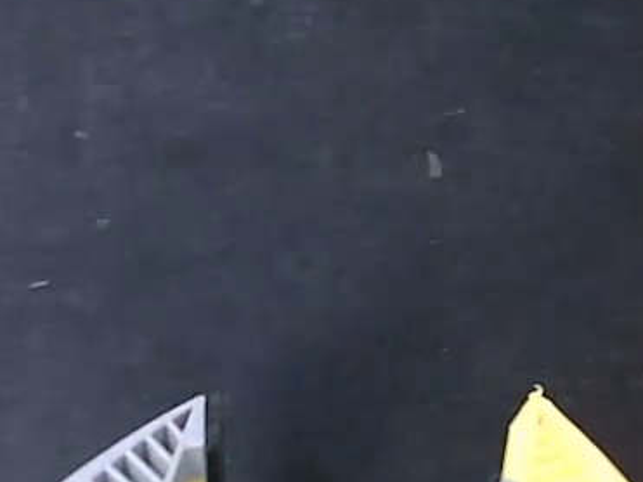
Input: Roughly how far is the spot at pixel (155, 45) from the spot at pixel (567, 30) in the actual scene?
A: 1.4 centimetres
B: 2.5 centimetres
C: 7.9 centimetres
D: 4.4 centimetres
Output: C
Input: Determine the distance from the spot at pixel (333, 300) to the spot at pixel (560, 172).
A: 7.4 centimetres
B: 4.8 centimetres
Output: B
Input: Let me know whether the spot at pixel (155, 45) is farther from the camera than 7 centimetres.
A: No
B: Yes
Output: B
